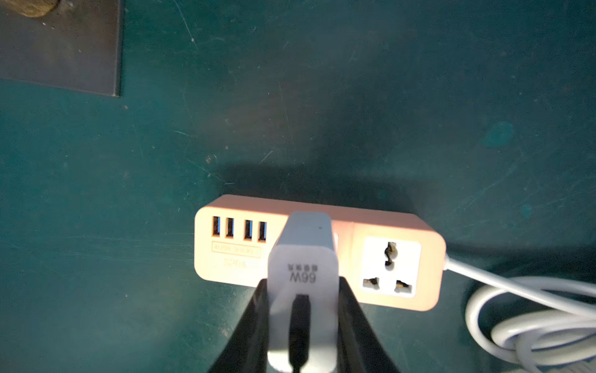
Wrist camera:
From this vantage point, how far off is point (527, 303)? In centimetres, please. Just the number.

14.3

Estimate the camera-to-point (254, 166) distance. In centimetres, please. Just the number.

15.1

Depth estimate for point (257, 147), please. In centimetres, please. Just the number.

14.9

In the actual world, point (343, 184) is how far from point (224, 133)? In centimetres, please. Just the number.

9.1

